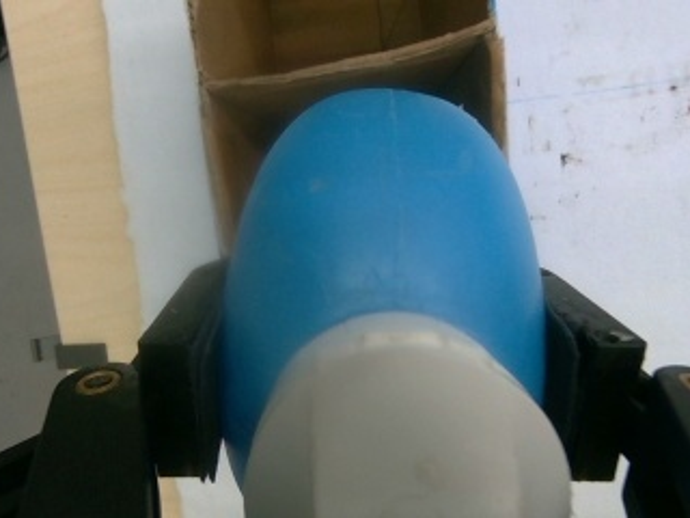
**Depth reading at pixel x=57, y=434? Reply in plain English.**
I'd estimate 5.8 cm.

**Depth reading at pixel x=44, y=296? Reply in plain English.**
I'd estimate 104.0 cm.

**Depth reading at pixel x=559, y=78? Reply in plain English.**
I'd estimate 30.6 cm.

**Depth reading at pixel x=57, y=357? Reply in plain English.**
I'd estimate 37.2 cm.

**Depth reading at pixel x=162, y=37? Reply in plain English.**
I'd estimate 32.6 cm.

